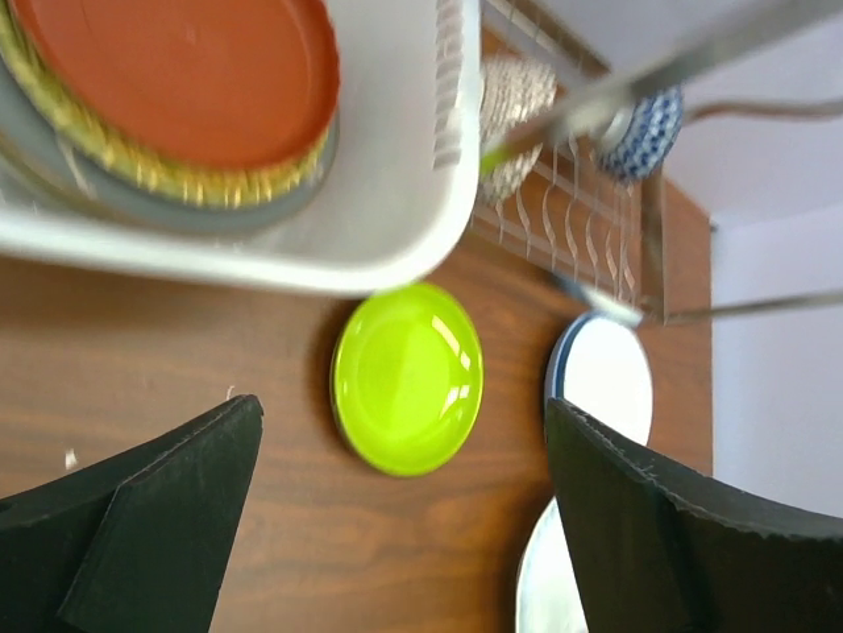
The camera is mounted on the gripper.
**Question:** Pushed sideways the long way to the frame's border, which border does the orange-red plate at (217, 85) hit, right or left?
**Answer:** right

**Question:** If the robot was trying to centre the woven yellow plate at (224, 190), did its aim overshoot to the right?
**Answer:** yes

